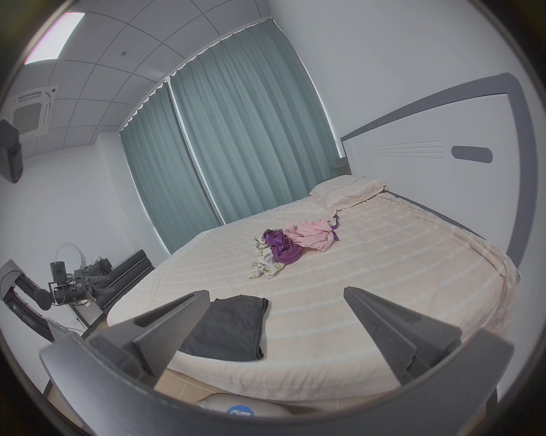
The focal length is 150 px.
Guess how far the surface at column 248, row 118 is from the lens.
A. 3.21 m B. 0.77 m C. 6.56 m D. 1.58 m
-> D
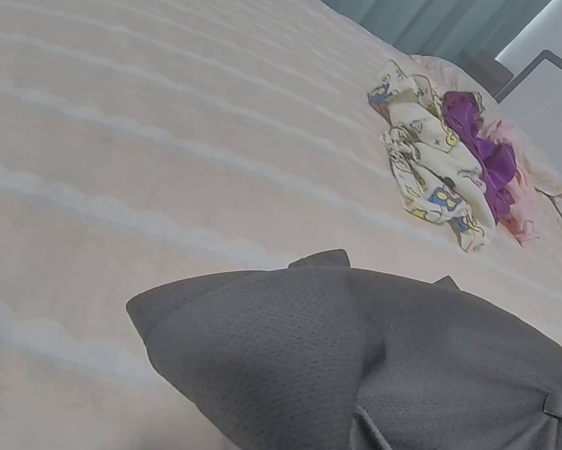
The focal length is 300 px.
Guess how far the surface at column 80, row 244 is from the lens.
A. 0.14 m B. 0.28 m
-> A
